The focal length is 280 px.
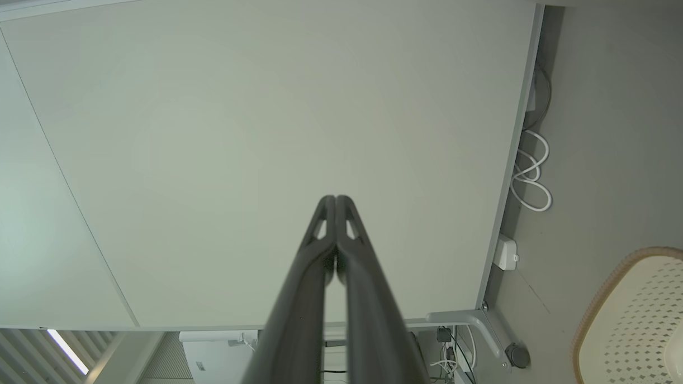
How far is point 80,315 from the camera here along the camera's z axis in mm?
901

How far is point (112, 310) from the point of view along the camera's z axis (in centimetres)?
89.1

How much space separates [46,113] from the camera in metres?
0.595

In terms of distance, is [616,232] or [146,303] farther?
[146,303]

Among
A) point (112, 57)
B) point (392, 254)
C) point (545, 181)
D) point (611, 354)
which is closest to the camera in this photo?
point (611, 354)

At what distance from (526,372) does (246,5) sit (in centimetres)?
118.6

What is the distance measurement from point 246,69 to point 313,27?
16.7 cm

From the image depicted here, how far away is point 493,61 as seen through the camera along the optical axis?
584mm

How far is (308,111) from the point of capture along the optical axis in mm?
620

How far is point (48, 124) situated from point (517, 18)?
3.563 feet

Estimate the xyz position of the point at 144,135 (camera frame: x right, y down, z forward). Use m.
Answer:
(-0.469, -0.134, 0.632)

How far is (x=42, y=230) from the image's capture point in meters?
0.746

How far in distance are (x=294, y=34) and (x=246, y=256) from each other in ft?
1.963

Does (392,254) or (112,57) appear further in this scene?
(392,254)

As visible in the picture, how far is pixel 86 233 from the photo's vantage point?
2.465 ft

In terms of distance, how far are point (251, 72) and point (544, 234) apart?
80.4 cm

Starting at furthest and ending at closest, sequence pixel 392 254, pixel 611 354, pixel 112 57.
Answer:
1. pixel 392 254
2. pixel 112 57
3. pixel 611 354

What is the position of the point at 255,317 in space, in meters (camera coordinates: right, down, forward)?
(-0.291, 0.422, 0.912)

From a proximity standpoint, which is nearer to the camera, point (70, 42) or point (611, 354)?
point (611, 354)

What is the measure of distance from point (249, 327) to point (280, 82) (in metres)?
0.813

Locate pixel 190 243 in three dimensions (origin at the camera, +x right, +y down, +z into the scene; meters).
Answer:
(-0.432, 0.148, 0.772)

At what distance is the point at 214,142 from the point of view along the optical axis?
2.118ft

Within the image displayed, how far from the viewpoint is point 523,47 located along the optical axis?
0.572 metres
